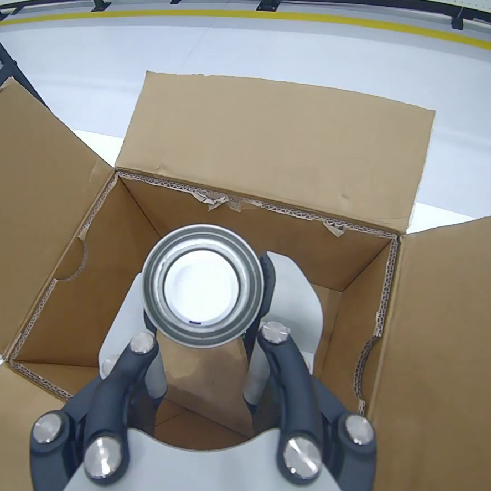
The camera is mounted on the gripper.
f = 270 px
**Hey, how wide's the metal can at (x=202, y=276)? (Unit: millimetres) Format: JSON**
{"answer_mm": 41}

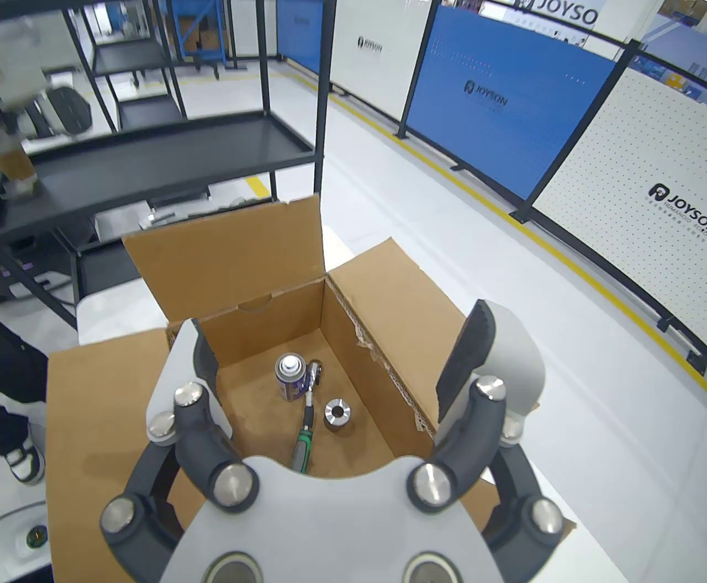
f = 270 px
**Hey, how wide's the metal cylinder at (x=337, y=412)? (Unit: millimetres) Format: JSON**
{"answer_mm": 44}

